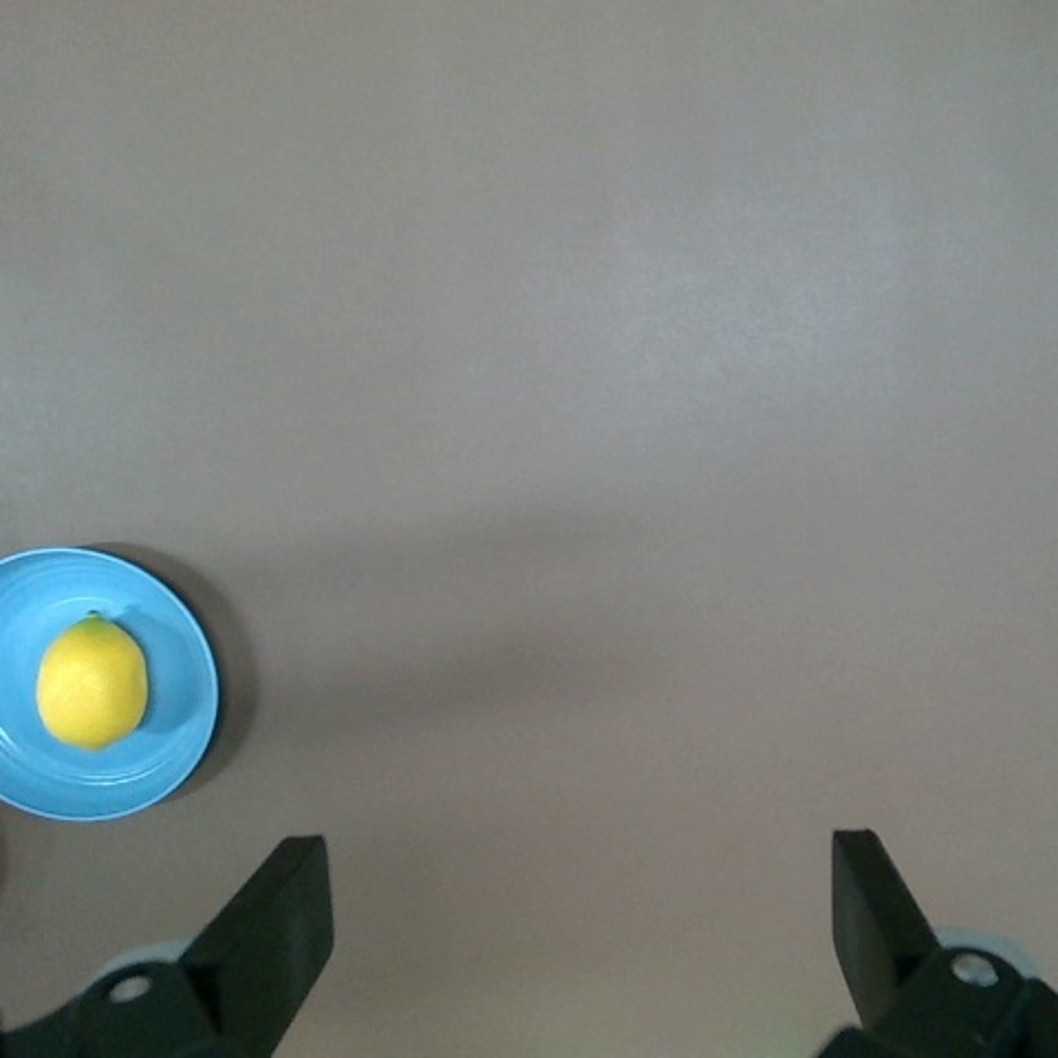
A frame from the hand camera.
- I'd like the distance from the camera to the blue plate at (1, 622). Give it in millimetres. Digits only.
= 591
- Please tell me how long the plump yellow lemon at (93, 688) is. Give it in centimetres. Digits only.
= 8.9
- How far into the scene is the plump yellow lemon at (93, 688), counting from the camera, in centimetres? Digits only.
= 55.0
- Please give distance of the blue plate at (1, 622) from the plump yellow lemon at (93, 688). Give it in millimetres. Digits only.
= 107
